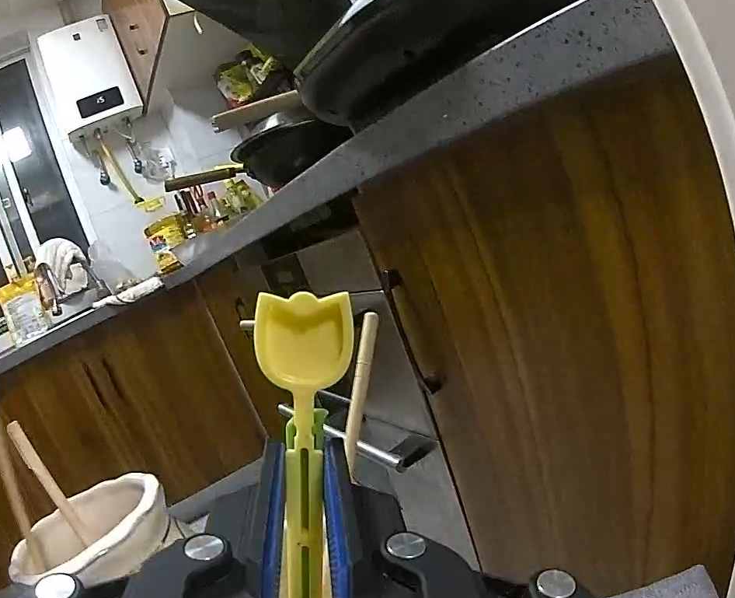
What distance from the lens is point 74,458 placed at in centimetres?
124.4

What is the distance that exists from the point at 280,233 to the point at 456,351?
1.603 feet

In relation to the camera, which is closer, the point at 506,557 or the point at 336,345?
the point at 336,345

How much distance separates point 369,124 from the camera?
43.3 centimetres

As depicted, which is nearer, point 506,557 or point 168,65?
point 506,557

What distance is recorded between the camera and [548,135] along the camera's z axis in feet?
0.986

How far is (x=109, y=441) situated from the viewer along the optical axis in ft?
4.290

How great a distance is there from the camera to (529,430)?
0.443 m

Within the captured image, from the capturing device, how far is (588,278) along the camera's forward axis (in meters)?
0.324

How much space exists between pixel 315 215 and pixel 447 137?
0.424 metres

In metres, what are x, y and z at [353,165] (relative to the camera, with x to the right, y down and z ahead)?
(-0.011, -0.131, 0.460)

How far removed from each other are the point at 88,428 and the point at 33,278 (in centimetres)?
80.0

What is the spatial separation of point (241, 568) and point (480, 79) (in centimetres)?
31.2

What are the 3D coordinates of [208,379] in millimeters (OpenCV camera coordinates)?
(-515, 261, 1482)

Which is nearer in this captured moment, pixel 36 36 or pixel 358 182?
pixel 358 182

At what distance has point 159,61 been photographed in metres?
1.464

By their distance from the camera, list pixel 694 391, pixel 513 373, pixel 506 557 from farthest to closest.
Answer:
1. pixel 506 557
2. pixel 513 373
3. pixel 694 391

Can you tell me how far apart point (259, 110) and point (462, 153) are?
1.572 ft

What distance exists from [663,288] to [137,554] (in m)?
0.325

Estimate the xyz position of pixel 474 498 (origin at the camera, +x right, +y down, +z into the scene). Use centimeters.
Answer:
(14.8, 25.7, 58.4)

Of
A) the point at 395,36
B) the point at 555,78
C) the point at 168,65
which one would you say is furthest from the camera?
the point at 168,65

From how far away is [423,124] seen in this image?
0.359 m

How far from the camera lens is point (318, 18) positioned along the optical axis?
3.730 feet
